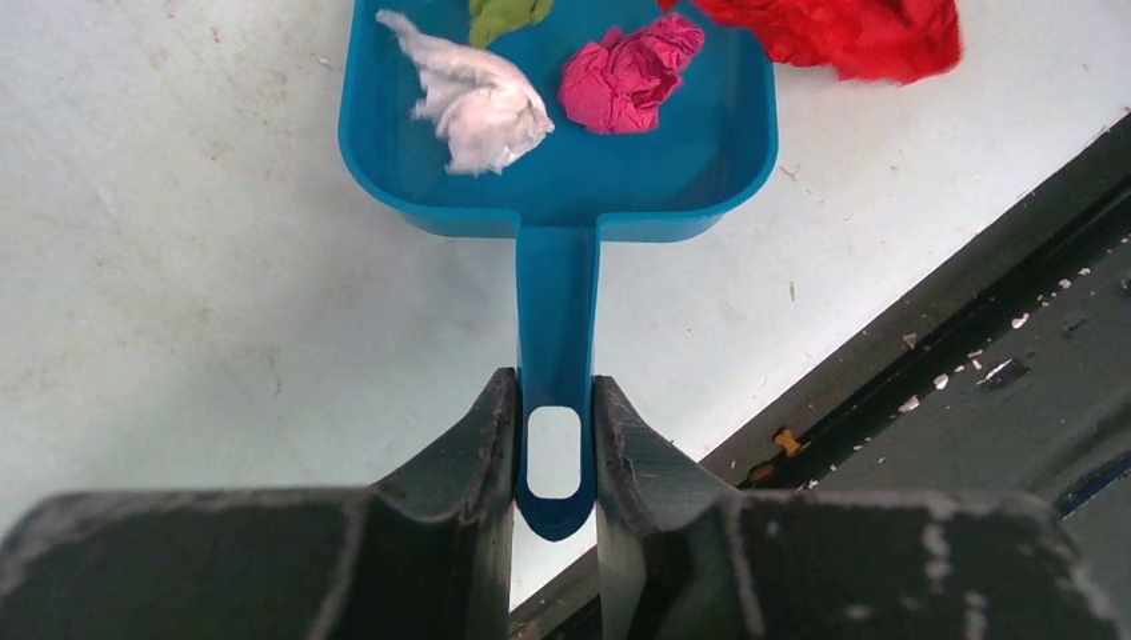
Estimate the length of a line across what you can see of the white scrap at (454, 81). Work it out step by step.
Actual size ≈ 2.8 cm
Edges: (412, 109), (496, 55)
Apparent size = sqrt((496 - 412)^2 + (109 - 55)^2) = 100 px
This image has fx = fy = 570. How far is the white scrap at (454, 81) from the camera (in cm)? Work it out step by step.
Distance = focal length * actual size / apparent size = 570 * 2.8 / 100 = 16.0 cm
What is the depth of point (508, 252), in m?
0.196
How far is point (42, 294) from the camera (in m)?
0.198
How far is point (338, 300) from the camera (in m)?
0.197
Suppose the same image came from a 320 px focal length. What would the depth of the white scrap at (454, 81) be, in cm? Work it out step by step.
Distance = focal length * actual size / apparent size = 320 * 2.8 / 100 = 9.0 cm
